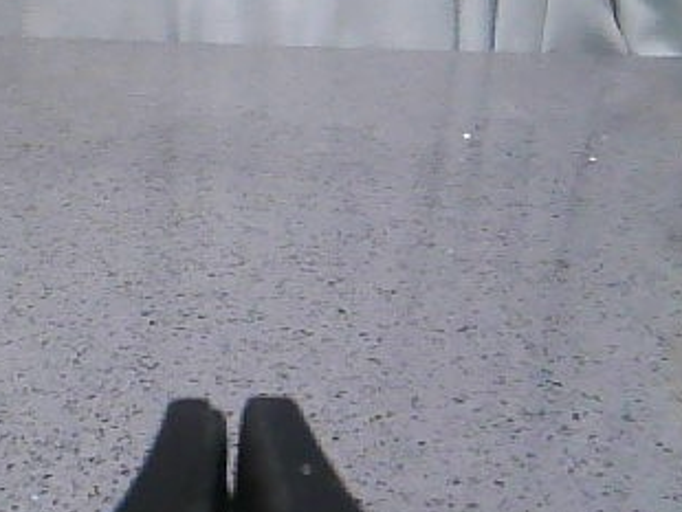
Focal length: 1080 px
Query: The spot at pixel column 269, row 183 is how far from the camera? A rough figure will do. Spell it out.
Result: fifty-one centimetres
Query: Can you tell how far the spot at pixel column 152, row 486 is from the camera? A rough figure will do. Spell it out.
Result: nine centimetres
Query: Tell me the distance between the camera and the spot at pixel column 106, row 220. A rough figure will do. Spell it out.
Result: forty-five centimetres
Query: At what distance from the camera does the spot at pixel column 595, row 5 appear? A rough figure will do. Spell it out.
Result: seventy-six centimetres
Query: The spot at pixel column 269, row 183 is how far from the spot at pixel column 179, row 14? A rough figure will do. Spell it out.
Result: thirty-one centimetres
Query: Quick one: how much further out is the spot at pixel column 179, row 14 than the spot at pixel column 326, row 236? A rough figure will do. Spell it out.
Result: thirty-two centimetres
Query: Compute the depth of the spot at pixel column 117, row 482 in camera coordinates. A rough figure will do. Spell it out.
Result: twenty-nine centimetres
